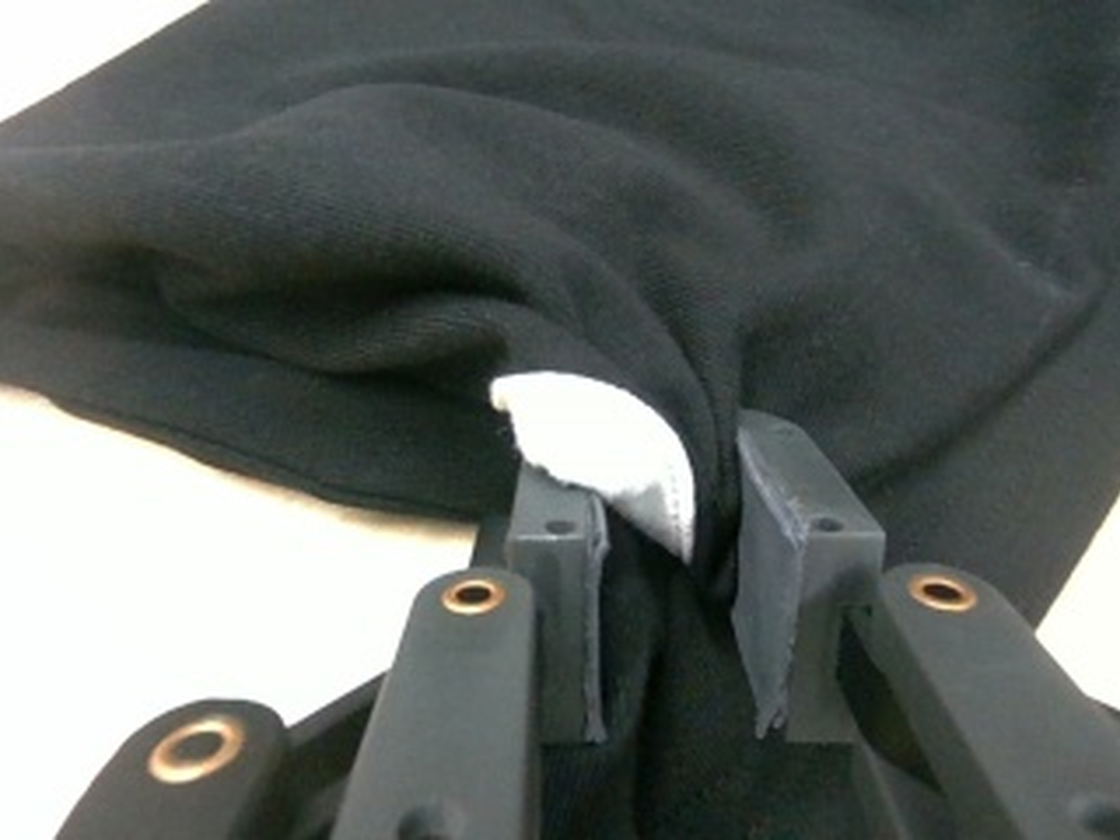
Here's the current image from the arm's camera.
Estimate the small white label's real width, not how big it looks in the image. (in cm)
=> 1.3
Give the true size of the small white label along its longest axis. (in cm)
=> 3.0
Which is closer to the camera if you compare the black cloth and the small white label?
=> small white label
